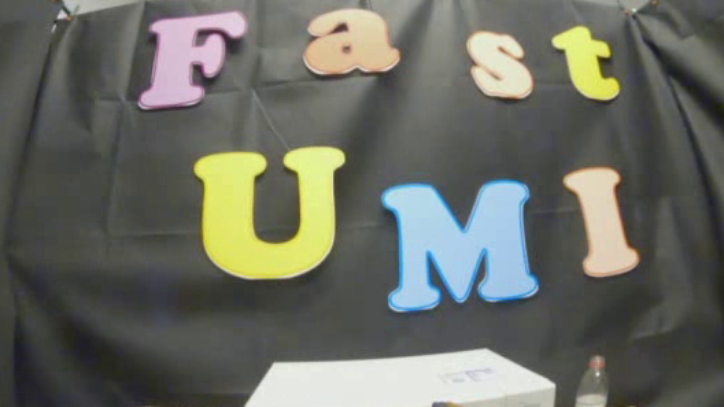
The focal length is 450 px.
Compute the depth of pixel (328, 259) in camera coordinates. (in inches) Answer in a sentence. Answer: I'd estimate 37.7 inches.
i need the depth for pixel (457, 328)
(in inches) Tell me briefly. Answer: Roughly 37.7 inches.
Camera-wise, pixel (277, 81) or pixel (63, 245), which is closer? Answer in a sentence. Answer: That's pixel (63, 245).
